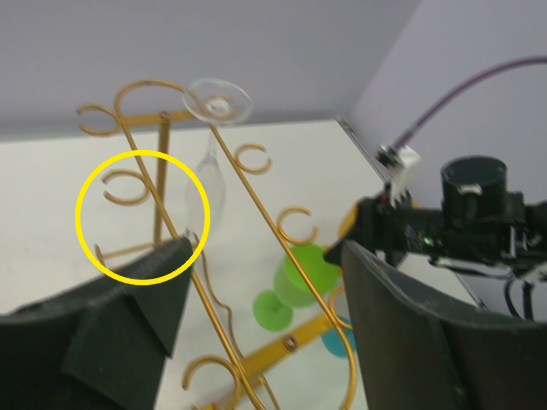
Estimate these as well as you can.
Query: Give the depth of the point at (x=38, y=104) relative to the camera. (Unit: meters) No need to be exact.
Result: 0.62
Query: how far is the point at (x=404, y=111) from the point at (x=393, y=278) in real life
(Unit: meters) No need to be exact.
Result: 0.93
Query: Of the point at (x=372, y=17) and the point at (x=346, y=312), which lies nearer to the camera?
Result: point at (x=346, y=312)
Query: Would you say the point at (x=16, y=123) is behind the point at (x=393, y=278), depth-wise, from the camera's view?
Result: yes
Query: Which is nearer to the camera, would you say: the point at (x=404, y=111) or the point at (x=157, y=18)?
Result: point at (x=157, y=18)
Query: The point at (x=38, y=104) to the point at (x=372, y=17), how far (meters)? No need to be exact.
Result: 0.75
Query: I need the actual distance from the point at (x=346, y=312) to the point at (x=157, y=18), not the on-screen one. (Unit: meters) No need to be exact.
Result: 0.64
